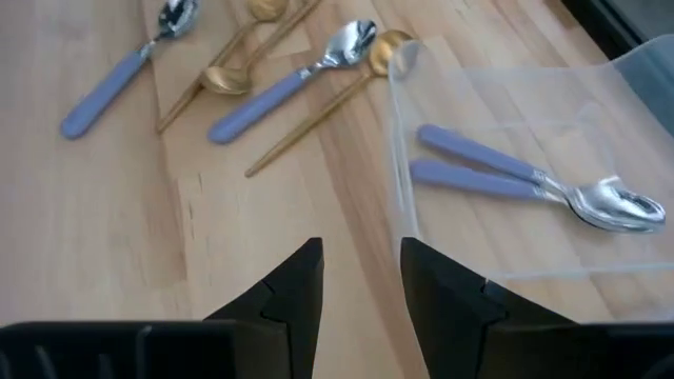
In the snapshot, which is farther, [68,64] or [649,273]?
[68,64]

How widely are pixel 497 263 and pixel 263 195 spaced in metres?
0.165

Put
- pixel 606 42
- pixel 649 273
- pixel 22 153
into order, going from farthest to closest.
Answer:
pixel 606 42 > pixel 22 153 > pixel 649 273

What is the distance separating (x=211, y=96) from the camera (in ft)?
0.896

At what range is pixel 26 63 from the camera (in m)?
0.280

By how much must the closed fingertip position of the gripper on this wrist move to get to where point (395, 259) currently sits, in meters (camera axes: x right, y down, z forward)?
(0.029, 0.026, 0.116)

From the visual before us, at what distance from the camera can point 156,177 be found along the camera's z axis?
0.799 ft

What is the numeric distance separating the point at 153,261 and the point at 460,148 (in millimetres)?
226

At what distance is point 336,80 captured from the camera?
283 mm

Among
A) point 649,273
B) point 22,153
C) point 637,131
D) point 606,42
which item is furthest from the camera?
point 606,42

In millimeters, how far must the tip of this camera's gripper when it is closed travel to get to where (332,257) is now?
119

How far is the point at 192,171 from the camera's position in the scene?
246 mm

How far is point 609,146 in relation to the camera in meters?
0.266

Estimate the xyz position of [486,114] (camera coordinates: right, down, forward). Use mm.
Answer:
(122, -62, 274)

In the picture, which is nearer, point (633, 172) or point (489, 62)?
point (633, 172)

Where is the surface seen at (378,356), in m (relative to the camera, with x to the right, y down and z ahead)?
(0.026, 0.098, 0.202)

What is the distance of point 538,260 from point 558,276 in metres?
0.015

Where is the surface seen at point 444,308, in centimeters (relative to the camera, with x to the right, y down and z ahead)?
(2.4, 2.6, 7.6)

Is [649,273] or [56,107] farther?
[56,107]

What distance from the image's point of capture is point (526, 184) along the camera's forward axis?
0.236 meters

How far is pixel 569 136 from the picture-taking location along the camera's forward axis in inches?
10.57

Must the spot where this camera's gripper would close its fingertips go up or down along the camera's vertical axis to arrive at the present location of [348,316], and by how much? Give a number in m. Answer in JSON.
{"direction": "down", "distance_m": 0.059}

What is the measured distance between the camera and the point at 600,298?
0.219 meters

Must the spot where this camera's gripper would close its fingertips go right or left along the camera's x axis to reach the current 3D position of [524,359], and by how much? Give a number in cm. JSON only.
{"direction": "right", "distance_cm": 1.8}

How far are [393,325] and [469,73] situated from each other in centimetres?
21.6

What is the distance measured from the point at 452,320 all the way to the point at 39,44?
384 millimetres

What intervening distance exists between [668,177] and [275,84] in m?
0.310
